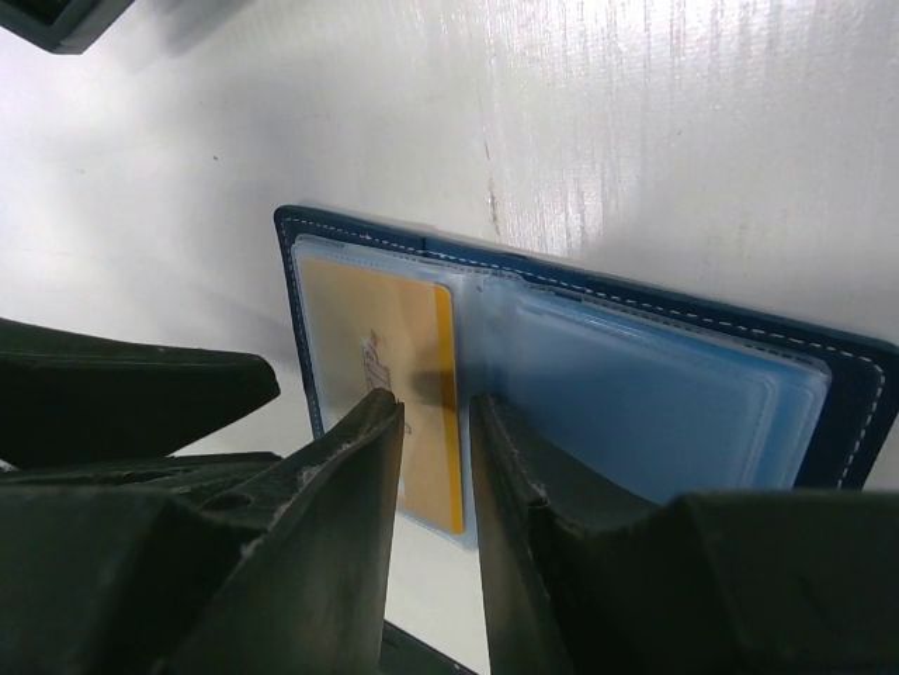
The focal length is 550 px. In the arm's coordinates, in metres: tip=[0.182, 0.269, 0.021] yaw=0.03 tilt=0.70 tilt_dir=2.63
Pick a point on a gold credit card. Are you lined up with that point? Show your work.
Gold credit card: at (379, 326)
Spot straight below the gripper: (448, 392)
Offset right in the picture ≈ -0.025 m
Offset up in the picture ≈ 0.012 m
Picture right, in the arm's axes = (cos(yaw), sin(yaw)) = (cos(0.03), sin(0.03)) = (1.000, 0.030)
Picture up, in the arm's axes = (-sin(yaw), cos(yaw)) = (-0.030, 1.000)
Move = offset right × picture right + offset up × picture up = -0.025 × (1.000, 0.030) + 0.012 × (-0.030, 1.000) = (-0.025, 0.011) m
Target = tip + move = (0.182, 0.269) + (-0.025, 0.011) = (0.157, 0.280) m
Length of the move = √((-0.025)² + 0.011²) = 0.027 m
Lined up (within 0.02 m)? 0.027 ≥ 0.02, so no
